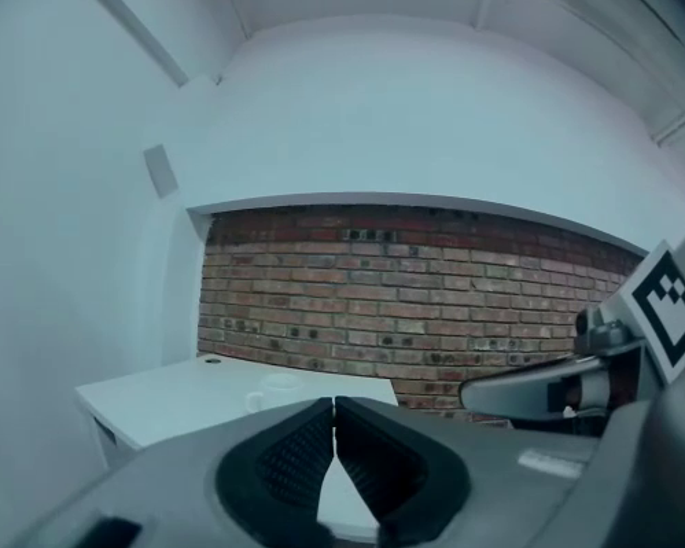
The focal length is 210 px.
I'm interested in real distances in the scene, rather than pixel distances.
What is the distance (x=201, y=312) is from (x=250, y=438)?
39.18 inches

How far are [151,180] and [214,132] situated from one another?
374mm

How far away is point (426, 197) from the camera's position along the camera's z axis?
2.288 ft

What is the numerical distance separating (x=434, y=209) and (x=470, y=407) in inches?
32.91

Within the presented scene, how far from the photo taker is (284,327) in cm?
77.9

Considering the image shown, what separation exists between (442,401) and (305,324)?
0.617m

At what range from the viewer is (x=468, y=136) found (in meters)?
0.691

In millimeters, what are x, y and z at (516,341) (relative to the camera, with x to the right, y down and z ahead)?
(714, 249, 687)

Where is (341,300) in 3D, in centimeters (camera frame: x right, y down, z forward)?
(-0.5, 9.9, 78.1)

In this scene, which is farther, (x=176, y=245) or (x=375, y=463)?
(x=176, y=245)

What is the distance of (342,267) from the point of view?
0.805 metres

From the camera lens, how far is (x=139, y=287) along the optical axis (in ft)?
2.060

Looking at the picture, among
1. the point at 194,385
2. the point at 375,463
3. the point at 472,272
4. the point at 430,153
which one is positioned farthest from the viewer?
the point at 472,272

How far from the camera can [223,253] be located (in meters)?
0.864

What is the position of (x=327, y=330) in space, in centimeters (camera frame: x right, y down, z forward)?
(-5.6, 21.3, 76.3)

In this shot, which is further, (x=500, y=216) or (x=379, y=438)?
(x=500, y=216)

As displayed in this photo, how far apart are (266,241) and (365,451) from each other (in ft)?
2.882

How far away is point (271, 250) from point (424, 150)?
71.2 cm

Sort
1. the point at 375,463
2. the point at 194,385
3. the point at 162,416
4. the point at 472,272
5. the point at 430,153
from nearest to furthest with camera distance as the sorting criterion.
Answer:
the point at 375,463
the point at 162,416
the point at 194,385
the point at 430,153
the point at 472,272

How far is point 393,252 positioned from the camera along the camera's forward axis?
0.798 meters

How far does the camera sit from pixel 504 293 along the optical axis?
72.9cm

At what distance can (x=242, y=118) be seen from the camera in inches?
32.05
